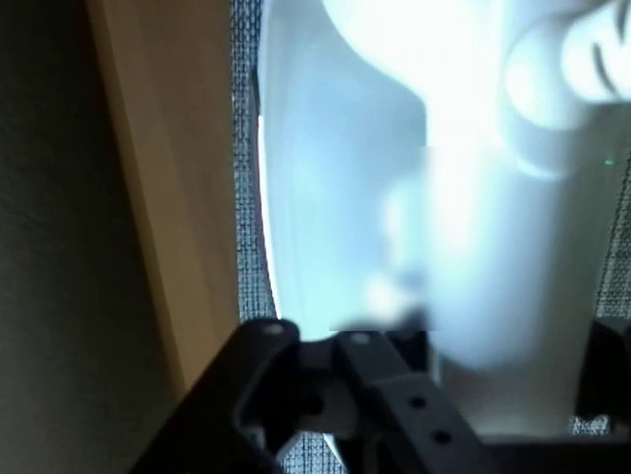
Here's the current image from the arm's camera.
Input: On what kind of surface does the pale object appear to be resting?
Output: It appears to be resting on a grey, woven, fabric-like surface.
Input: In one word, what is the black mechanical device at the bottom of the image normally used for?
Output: Gripping
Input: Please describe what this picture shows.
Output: A black robotic gripper is positioned in front of a brightly lit, blurry, pale object with a rounded edge, beside a brown strip that resembles wood.
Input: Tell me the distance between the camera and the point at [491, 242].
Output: 97 millimetres.
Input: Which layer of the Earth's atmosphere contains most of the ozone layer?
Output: The stratosphere
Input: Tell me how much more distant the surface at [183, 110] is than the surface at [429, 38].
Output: 138 millimetres.
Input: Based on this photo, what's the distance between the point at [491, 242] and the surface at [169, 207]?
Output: 170 millimetres.
